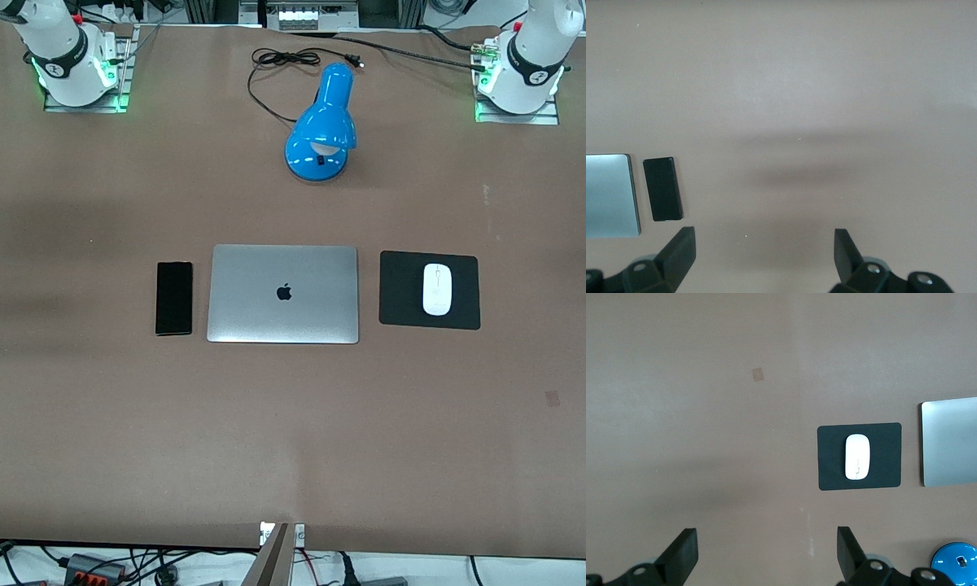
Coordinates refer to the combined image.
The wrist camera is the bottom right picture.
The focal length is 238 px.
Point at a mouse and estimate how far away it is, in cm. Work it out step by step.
Pixel: (856, 456)
Opposite edges: (857, 434), (857, 479)
Span in the image = 479 - 434 = 45 px
Real span: about 11.1 cm
Distance from the camera = focal length * real span / span in the image = 238 * 11.1 / 45 = 58.7 cm
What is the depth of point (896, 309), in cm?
54.0
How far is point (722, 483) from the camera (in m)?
0.592
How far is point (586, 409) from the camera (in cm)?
56.7
